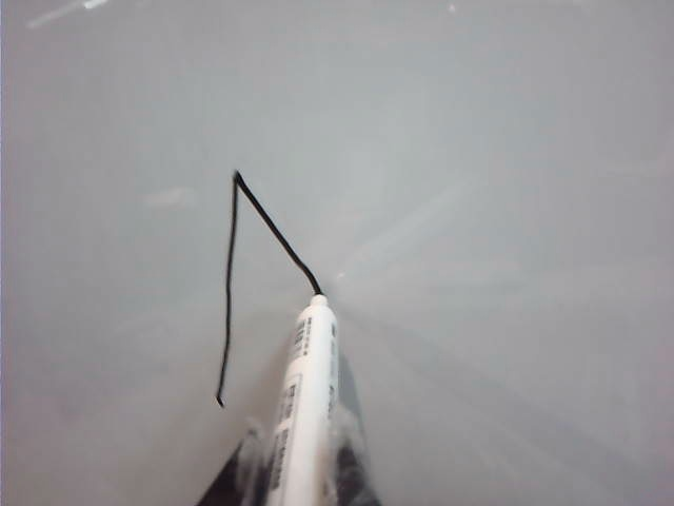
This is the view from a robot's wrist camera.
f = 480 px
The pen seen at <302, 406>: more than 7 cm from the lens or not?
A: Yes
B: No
A
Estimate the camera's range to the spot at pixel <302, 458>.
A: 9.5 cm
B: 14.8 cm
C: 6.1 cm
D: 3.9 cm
A
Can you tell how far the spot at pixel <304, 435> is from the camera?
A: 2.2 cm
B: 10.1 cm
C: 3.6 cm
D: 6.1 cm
B
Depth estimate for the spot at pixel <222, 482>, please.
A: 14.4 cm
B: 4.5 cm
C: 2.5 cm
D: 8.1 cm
D
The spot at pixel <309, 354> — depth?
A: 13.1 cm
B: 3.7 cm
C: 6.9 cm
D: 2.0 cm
A
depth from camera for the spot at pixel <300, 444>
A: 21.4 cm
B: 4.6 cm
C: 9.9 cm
C
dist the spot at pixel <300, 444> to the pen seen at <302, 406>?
1.2 cm
